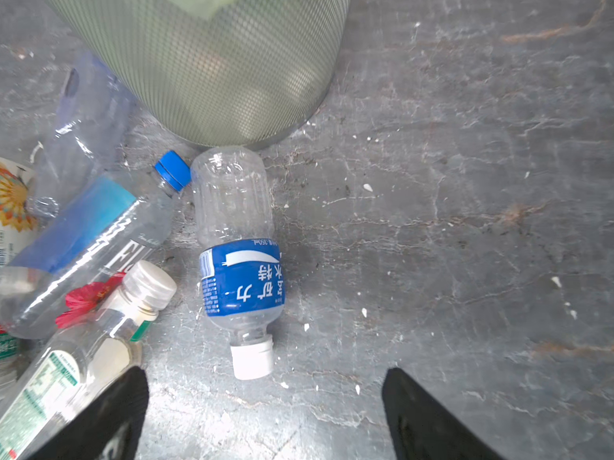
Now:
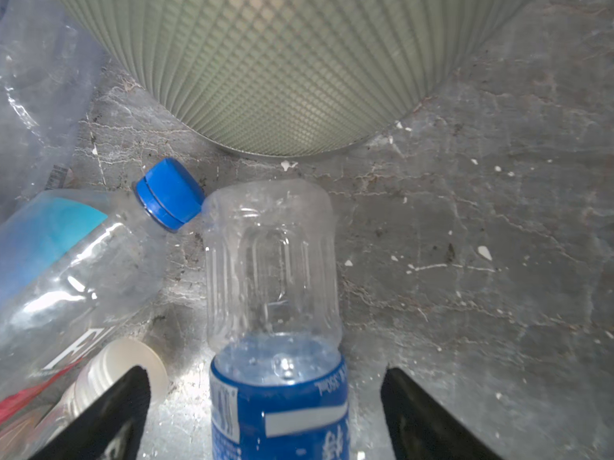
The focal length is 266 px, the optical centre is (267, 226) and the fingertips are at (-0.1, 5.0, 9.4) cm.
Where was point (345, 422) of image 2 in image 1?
[273, 265]
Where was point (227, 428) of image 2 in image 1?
[208, 273]
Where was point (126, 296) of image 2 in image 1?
[151, 226]
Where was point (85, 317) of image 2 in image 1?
[128, 235]
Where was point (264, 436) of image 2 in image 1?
[226, 265]
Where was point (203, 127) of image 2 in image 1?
[189, 134]
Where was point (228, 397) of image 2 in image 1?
[207, 256]
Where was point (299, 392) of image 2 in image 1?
[243, 242]
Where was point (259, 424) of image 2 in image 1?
[223, 260]
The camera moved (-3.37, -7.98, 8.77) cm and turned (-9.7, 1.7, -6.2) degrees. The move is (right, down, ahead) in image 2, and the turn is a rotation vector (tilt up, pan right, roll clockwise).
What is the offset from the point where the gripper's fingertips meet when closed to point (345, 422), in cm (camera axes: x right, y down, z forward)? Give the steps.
In image 1: (273, 265)
Lens distortion: small
With the camera's turn undone = (273, 265) rotated by (9.7, -1.7, 6.2) degrees = (263, 220)
Shift in y = 220 - 422 = -202 px
Pixels from centre = 220 - 226 = -6 px
Depth = (focal length × move down - pixels from centre × move ahead) / shift = (266 × (-7.98) - (-6) × 8.77) / (-202) = (-2122.68 - (-52.62)) / (-202) = -2070.06 / (-202) = 10.2 cm
Right of the camera ≈ 3.0 cm
Down from the camera ≈ 7.1 cm
Offset = (right, down, depth) - fingertips = (3.0, 7.1, 10.2) - (-0.1, 5.0, 9.4) = (3.1, 2.1, 0.8) cm
Between the fingers? no
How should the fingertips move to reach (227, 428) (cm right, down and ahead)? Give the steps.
In image 1: (208, 273)
Lens distortion: small
With the camera's turn undone = (208, 273) rotated by (9.7, -1.7, 6.2) degrees = (198, 221)
Shift in y = 221 - 428 = -207 px
Pixels from centre = 221 - 226 = -5 px
Depth = (focal length × move down - pixels from centre × move ahead) / shift = (266 × (-7.98) - (-5) × 8.77) / (-207) = (-2122.68 - (-43.85)) / (-207) = -2078.83 / (-207) = 10.0 cm
Right of the camera ≈ -1.5 cm
Down from the camera ≈ 7.1 cm
Offset = (right, down, depth) - fingertips = (-1.5, 7.1, 10.0) - (-0.1, 5.0, 9.4) = (-1.4, 2.1, 0.6) cm
Between the fingers? no
